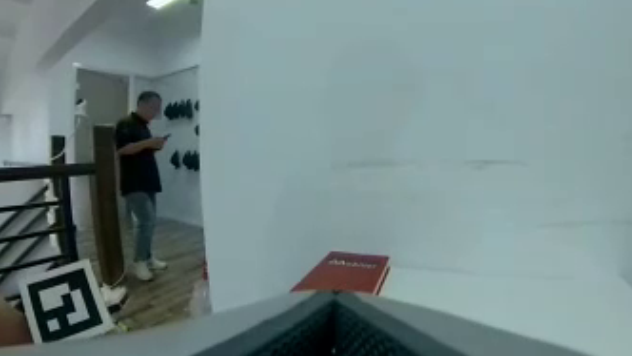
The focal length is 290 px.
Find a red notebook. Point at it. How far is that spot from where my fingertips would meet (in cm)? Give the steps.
Where the fingertips would meet: at (314, 294), depth ≈ 10.7 cm
Red notebook: at (341, 273), depth ≈ 65.3 cm
Ahead = object depth − fingertip depth = 65.3 − 10.7 = 54.6 cm
Right of the fingertips ≈ 2.8 cm
Down from the fingertips ≈ 21.7 cm
Distance = √(ahead² + right² + down²) = √(54.6² + 2.8² + 21.7²) = 58.8 cm
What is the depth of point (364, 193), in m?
0.781
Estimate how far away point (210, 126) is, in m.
1.035
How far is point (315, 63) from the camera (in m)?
0.836
